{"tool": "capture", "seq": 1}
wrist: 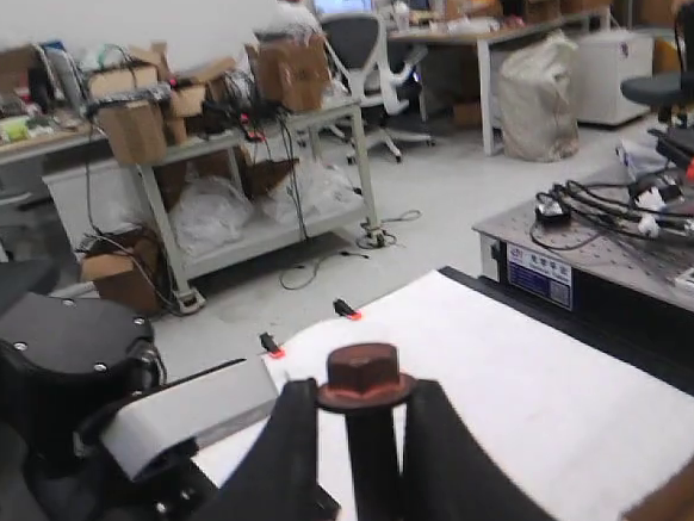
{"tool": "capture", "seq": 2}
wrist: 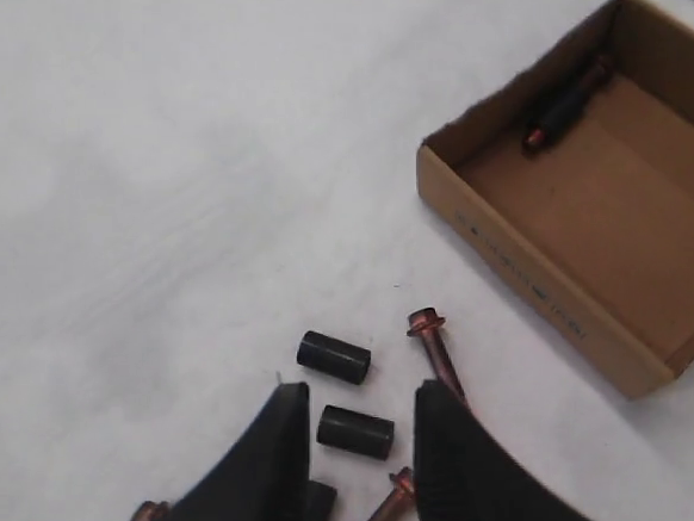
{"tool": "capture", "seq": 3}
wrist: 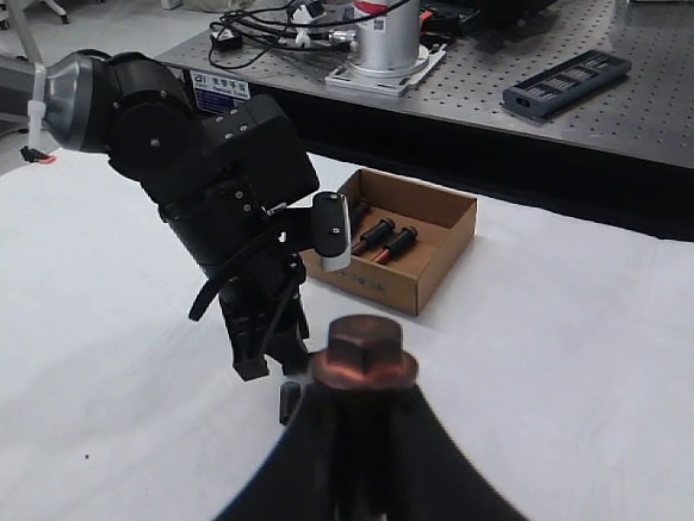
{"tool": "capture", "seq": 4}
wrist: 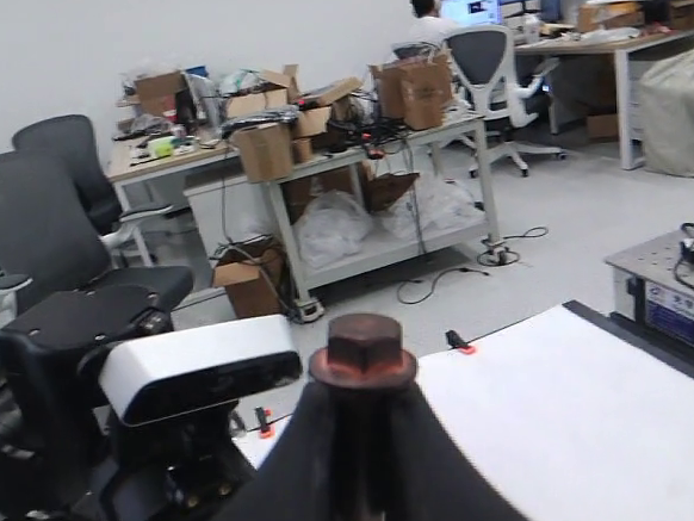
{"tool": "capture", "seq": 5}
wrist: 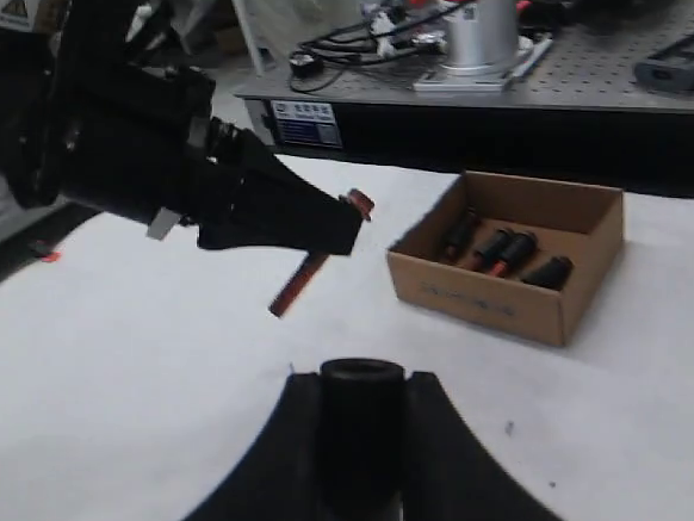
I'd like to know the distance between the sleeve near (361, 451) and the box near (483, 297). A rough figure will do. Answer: around 0.4m
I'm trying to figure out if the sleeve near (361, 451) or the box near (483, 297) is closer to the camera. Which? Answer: the sleeve
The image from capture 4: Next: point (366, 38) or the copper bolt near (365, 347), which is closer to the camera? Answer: the copper bolt near (365, 347)
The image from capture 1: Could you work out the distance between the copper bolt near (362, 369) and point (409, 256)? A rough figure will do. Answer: around 2.5m
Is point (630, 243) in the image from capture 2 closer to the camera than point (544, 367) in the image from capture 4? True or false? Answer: true
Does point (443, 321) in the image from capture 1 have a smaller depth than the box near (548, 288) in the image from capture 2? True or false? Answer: false
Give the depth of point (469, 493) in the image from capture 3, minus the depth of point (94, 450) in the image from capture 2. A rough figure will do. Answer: -0.2m
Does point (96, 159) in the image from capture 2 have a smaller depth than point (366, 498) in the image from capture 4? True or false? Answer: false
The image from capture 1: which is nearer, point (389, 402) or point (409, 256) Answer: point (389, 402)
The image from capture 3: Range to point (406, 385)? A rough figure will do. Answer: around 0.1m
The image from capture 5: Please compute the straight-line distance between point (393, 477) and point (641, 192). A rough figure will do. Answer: around 0.6m
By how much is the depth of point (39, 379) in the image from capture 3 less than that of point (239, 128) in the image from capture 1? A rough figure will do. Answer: 1.8m
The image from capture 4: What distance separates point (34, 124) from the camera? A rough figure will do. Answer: around 3.4m
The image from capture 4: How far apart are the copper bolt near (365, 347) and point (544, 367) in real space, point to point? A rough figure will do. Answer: around 0.7m
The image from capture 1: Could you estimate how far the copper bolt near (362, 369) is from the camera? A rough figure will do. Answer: around 0.1m
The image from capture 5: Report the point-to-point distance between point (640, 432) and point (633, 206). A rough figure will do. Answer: around 0.3m
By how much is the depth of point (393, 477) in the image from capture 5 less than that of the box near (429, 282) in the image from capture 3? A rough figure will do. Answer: 0.5m
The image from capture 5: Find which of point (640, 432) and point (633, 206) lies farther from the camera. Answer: point (633, 206)
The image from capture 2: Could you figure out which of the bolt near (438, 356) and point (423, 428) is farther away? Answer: the bolt near (438, 356)
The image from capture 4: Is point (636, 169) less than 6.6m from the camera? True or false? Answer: true
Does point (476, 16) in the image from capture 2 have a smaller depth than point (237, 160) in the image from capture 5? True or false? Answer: false
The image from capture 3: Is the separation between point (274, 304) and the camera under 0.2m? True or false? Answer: false
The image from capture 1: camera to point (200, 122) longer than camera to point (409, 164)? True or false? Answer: false
